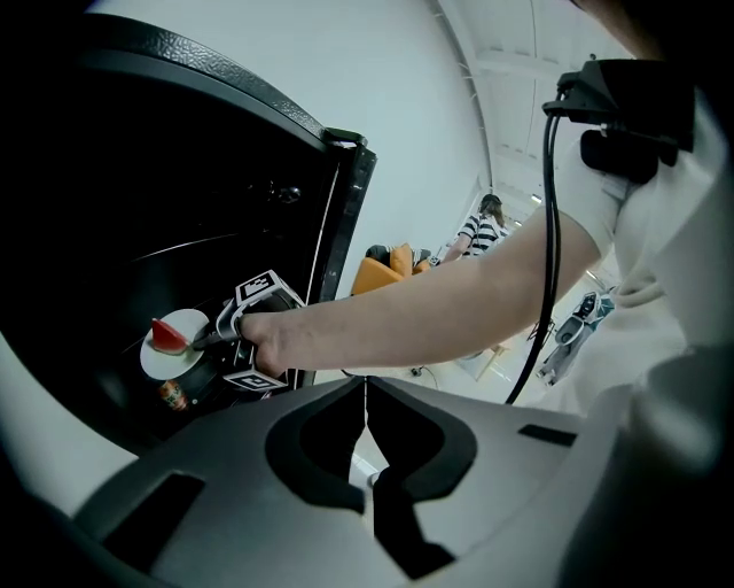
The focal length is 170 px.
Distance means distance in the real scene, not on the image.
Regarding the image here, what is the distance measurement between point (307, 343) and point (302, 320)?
2.6 cm

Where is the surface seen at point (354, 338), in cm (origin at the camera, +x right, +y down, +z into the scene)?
(-1.3, 4.3, 16.7)

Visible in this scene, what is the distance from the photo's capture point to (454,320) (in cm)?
15.4

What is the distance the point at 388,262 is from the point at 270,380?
1306mm

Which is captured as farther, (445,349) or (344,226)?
(344,226)

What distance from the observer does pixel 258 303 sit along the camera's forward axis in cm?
20.4

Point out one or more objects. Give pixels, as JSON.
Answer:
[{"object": "plate", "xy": [164, 361]}]

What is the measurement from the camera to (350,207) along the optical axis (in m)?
0.269

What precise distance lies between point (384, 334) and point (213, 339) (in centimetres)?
22.4

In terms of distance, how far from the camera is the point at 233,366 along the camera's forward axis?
15.2 cm

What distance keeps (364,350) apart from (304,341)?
0.063 meters

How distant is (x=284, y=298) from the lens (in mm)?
224

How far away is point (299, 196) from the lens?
25.0cm

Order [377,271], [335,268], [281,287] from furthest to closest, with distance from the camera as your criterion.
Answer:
[377,271] → [335,268] → [281,287]

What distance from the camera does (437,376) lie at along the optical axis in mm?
1568

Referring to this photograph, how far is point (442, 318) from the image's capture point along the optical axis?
0.155m

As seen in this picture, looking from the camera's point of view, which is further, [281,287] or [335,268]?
[335,268]

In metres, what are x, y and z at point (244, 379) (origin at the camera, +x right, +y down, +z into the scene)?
(-0.133, 0.093, 0.154)
